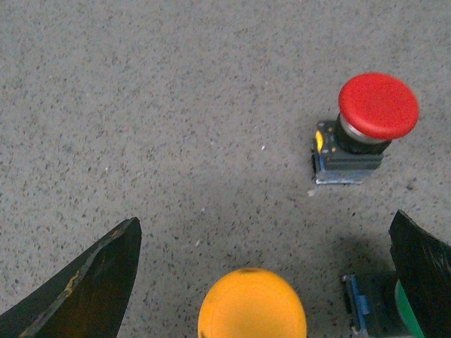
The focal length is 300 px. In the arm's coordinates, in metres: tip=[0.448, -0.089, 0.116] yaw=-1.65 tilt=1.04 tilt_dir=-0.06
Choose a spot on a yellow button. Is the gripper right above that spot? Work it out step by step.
Yellow button: pixel (251, 304)
Where the gripper would land: (246, 271)
Gap right in the picture ~ -0.001 m
Gap up in the picture ~ -0.023 m
Picture right, in the arm's axes = (cos(yaw), sin(yaw)) = (cos(-1.65), sin(-1.65)) = (-0.079, -0.997)
Picture up, in the arm's axes = (-sin(yaw), cos(yaw)) = (0.997, -0.079)
Move = gap right * picture right + gap up * picture up = -0.001 * (-0.079, -0.997) + (-0.023) * (0.997, -0.079) = (-0.023, 0.003) m
New position = tip + move = (0.448, -0.089) + (-0.023, 0.003) = (0.425, -0.086) m
Distance to move = sqrt((-0.023)**2 + 0.003**2) = 0.023 m
Lined up (within 0.02 m)? 0.023 >= 0.02, so no
